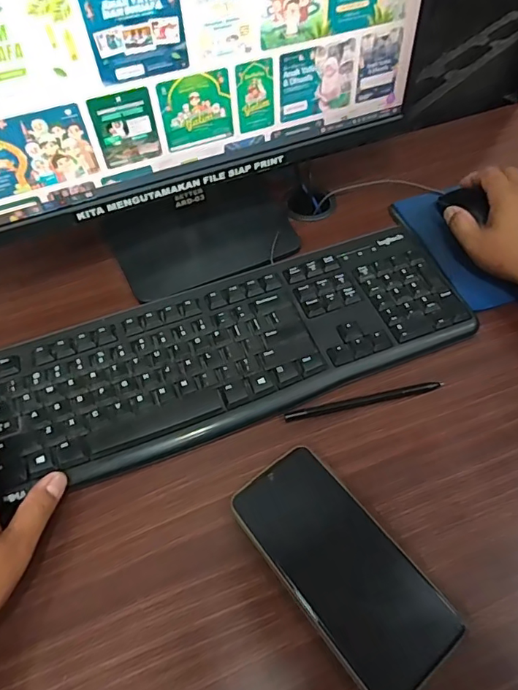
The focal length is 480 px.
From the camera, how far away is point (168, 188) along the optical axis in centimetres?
47.0

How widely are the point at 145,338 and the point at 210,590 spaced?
0.711 ft

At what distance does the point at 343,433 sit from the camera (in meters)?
0.396

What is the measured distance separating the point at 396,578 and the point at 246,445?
0.144m

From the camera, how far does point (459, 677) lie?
30.2cm

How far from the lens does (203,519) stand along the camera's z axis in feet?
1.201

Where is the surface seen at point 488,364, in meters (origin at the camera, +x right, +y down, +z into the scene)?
(0.210, 0.018, 0.438)

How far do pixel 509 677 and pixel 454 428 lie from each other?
0.169 meters

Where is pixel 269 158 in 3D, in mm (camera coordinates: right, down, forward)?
(11, -192, 491)

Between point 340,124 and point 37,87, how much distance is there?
0.287 m

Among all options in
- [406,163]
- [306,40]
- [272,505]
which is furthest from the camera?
[406,163]

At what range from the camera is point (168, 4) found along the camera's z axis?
35.7 centimetres

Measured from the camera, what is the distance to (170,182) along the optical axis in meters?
0.467

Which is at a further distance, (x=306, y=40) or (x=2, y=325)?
(x=2, y=325)

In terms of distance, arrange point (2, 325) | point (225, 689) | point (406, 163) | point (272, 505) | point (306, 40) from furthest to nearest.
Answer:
point (406, 163) > point (2, 325) > point (306, 40) > point (272, 505) > point (225, 689)

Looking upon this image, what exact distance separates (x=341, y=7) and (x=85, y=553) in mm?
489

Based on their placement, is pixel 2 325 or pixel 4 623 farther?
pixel 2 325

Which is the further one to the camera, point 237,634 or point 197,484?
point 197,484

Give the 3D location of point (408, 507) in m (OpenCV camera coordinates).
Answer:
(0.111, 0.121, 0.358)

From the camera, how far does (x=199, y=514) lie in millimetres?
368

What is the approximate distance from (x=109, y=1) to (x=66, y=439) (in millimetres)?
330

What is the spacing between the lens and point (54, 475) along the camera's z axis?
0.369 metres

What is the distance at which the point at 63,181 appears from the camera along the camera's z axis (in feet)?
1.396
